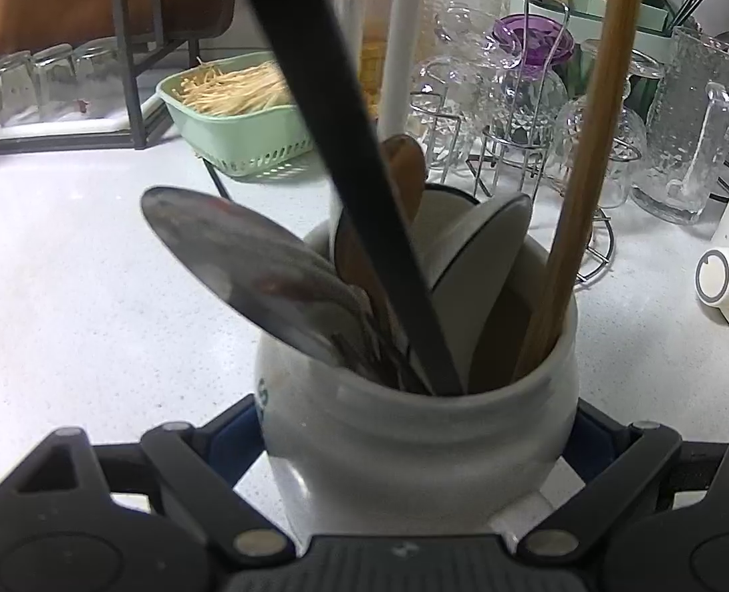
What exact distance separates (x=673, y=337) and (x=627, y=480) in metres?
0.247

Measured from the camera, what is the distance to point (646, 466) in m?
0.067

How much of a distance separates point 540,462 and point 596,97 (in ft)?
0.225

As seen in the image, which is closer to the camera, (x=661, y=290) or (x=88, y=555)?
(x=88, y=555)

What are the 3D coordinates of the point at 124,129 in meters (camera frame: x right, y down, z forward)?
(-0.229, -0.153, 0.409)

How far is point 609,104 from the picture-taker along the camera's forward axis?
6.7 centimetres

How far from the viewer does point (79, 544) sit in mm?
50

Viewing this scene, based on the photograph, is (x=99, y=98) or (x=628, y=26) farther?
(x=99, y=98)

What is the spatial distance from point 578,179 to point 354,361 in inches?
1.90

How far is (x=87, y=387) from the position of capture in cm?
22.6

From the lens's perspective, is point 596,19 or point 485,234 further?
point 596,19

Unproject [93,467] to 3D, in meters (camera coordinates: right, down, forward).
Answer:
(-0.045, 0.028, 0.070)

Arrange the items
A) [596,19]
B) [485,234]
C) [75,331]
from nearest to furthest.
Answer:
[485,234] → [75,331] → [596,19]

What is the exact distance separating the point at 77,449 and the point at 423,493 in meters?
0.062

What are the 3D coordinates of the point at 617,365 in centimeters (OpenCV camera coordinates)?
(13.9, 3.9, 24.6)

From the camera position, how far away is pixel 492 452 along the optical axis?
0.273ft

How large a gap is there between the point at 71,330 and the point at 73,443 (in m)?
0.216

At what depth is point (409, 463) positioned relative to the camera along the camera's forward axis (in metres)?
0.082

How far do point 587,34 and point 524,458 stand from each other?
0.374 m

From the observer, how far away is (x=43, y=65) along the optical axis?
0.402 m

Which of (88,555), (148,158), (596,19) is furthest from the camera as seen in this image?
(148,158)

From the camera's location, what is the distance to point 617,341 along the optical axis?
0.848 feet

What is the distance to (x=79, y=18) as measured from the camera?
40.2 centimetres
